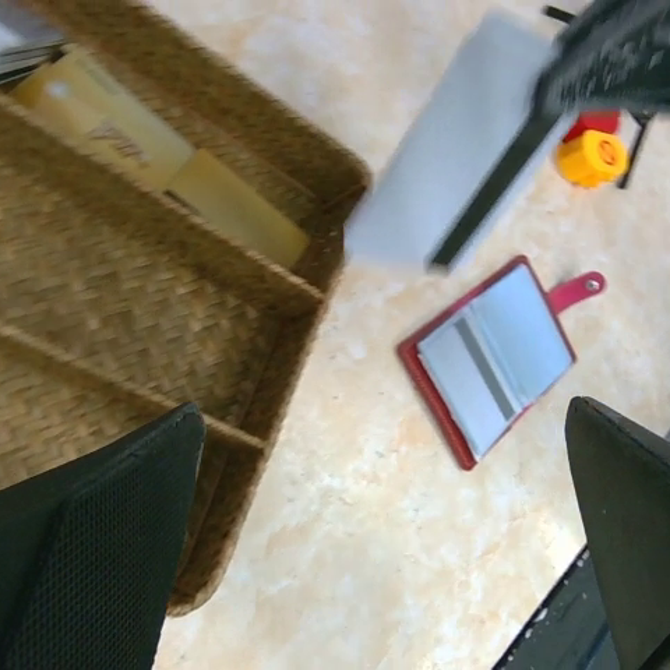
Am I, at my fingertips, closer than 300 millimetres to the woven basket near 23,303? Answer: Yes
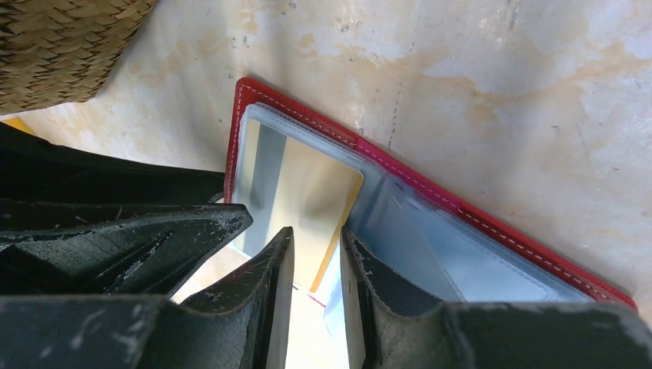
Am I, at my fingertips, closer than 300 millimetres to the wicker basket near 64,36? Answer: Yes
